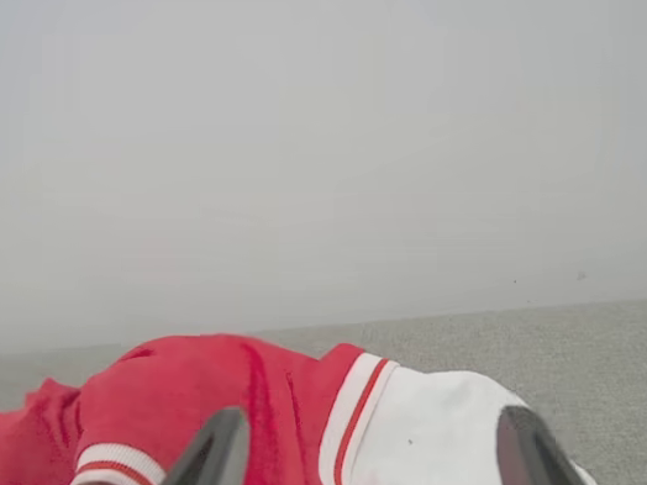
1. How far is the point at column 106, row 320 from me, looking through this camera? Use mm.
672 millimetres
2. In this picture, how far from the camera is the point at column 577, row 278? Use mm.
603 millimetres
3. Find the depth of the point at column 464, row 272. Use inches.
24.1 inches
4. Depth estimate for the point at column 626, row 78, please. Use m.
0.536 metres
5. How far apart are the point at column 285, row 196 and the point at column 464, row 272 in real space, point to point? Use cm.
19.2 centimetres
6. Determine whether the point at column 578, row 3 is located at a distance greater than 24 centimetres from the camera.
yes
